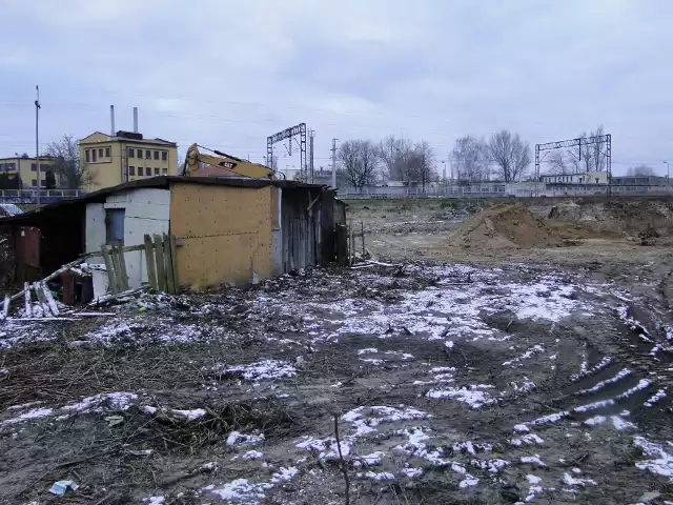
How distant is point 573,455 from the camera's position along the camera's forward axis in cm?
502

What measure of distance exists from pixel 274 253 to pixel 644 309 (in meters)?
9.46

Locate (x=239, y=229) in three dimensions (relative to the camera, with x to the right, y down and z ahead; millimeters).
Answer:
(-2520, -586, 14484)

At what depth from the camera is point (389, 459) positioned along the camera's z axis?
4.84 metres

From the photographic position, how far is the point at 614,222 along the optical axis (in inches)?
1577

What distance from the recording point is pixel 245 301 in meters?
12.5

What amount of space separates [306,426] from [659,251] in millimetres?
26521

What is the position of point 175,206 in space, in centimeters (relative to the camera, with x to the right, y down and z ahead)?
(-361, -102, 1250)

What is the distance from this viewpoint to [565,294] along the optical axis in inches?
546

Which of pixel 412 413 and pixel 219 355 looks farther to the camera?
pixel 219 355

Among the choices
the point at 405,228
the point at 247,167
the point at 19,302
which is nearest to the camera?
the point at 19,302

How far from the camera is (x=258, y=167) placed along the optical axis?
2031 cm

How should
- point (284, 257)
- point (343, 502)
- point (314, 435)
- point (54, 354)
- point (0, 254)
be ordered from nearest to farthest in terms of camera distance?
1. point (343, 502)
2. point (314, 435)
3. point (54, 354)
4. point (0, 254)
5. point (284, 257)

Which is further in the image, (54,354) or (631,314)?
(631,314)

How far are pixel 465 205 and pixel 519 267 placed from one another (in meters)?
33.8

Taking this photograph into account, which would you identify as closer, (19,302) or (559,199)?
(19,302)

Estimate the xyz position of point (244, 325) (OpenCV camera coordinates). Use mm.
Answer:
(-1652, 1312, 10039)

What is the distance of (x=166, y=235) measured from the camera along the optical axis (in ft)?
40.5

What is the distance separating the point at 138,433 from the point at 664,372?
6847 mm

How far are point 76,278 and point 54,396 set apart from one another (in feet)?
20.3

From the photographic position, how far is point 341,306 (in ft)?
39.0

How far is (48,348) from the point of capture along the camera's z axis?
8.05 meters

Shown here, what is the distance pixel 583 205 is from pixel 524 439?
140ft
